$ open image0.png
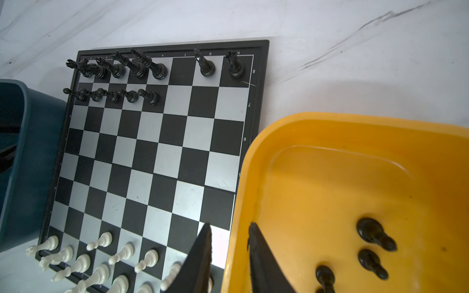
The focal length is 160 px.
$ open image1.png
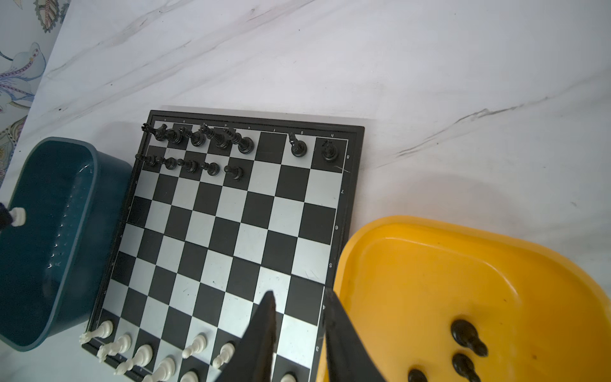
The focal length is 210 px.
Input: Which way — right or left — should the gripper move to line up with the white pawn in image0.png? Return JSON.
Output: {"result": "left"}
